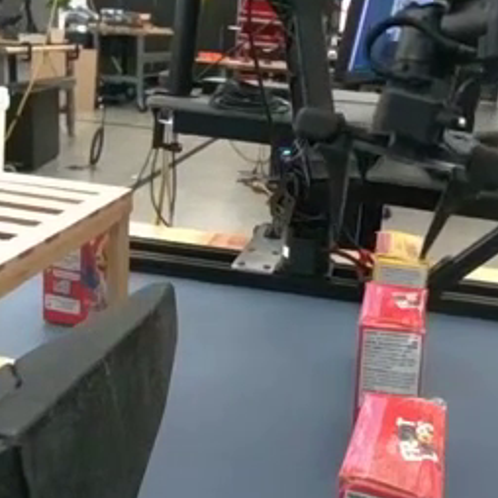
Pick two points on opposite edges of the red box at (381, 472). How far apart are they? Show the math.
Actual size: about 4.1 cm
Edges: (342, 468), (441, 479)
Apparent size = sqrt((441 - 342)^2 + (479 - 468)^2) = 100 px
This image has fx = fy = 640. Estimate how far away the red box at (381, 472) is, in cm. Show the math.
Depth = focal length * actual size / apparent size = 640 * 4.1 / 100 = 26.2 cm
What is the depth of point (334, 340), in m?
0.64
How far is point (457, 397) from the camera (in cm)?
55.7
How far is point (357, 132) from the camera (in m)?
0.54
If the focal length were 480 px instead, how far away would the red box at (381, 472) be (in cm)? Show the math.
Depth = focal length * actual size / apparent size = 480 * 4.1 / 100 = 19.7 cm
